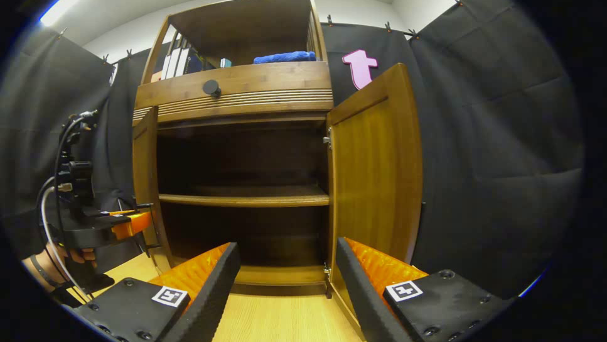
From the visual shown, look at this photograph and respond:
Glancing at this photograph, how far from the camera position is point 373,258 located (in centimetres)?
11.6

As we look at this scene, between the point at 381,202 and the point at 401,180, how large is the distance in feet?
0.184

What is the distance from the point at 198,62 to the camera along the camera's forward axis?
55.1cm

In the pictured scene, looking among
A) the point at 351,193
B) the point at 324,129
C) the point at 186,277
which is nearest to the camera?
the point at 186,277

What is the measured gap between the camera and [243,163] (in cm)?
80.0

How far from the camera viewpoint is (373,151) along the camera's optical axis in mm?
261

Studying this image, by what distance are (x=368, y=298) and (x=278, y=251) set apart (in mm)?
755

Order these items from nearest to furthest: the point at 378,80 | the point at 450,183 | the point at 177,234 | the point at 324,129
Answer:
the point at 378,80 → the point at 324,129 → the point at 177,234 → the point at 450,183

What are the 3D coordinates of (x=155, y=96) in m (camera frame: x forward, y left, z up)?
(0.410, 0.404, 0.229)

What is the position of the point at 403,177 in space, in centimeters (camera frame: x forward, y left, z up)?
(19.4, -10.6, -0.9)

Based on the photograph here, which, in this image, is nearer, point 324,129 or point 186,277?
point 186,277

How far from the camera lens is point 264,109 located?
1.411 feet

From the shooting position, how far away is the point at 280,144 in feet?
2.638

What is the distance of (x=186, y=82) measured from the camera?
413mm

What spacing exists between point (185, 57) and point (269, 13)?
386 mm

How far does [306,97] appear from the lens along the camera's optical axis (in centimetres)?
43.3

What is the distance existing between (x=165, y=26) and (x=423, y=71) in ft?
4.162

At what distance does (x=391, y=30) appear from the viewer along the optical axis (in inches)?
32.89

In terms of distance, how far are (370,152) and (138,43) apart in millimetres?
1704

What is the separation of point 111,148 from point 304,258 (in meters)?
1.305

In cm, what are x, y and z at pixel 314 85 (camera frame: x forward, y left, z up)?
(43.2, -3.1, 22.6)

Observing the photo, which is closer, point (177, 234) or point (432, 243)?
point (177, 234)
